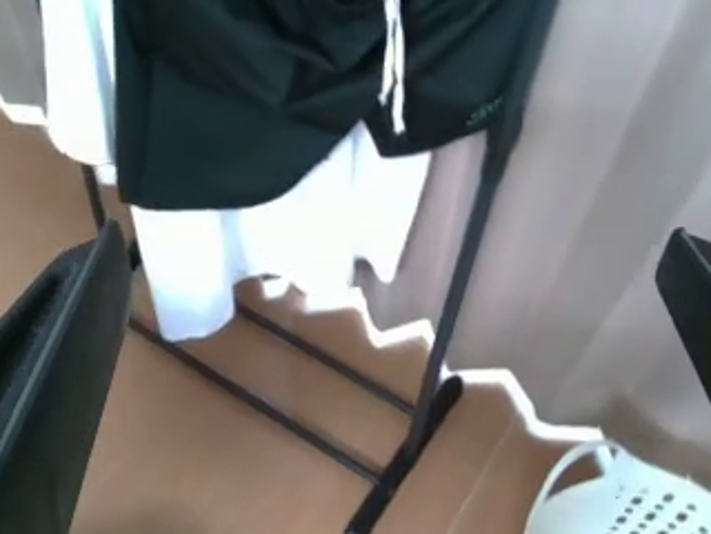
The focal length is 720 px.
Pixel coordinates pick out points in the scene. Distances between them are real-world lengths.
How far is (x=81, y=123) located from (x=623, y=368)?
928 mm

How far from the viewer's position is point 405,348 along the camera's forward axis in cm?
151.3

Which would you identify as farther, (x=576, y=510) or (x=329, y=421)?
(x=329, y=421)

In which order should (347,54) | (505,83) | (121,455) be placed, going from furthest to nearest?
(121,455), (505,83), (347,54)

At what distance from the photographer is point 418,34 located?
757mm

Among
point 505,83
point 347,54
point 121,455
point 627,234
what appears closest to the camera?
point 347,54

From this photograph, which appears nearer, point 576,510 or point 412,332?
point 576,510

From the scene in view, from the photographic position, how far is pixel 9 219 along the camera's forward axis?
1.652 m

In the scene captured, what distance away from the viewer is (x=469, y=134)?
93.1 cm

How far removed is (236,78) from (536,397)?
0.939 m

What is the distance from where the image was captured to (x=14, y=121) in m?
1.876

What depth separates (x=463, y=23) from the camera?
766 mm

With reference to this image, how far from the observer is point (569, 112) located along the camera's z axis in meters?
0.933

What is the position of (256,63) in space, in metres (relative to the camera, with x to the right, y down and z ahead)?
(-0.092, -0.190, 0.670)

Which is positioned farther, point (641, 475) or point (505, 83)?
point (641, 475)

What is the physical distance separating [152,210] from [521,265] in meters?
0.621

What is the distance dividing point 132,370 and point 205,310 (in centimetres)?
41.3

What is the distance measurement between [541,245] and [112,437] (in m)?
0.850

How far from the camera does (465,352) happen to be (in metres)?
1.408

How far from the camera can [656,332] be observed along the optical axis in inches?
44.03

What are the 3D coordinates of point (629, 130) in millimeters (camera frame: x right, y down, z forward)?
(358, -179, 946)

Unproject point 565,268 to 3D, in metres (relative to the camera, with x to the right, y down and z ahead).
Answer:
(0.342, 0.001, 1.177)

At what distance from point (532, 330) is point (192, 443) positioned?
26.39 inches
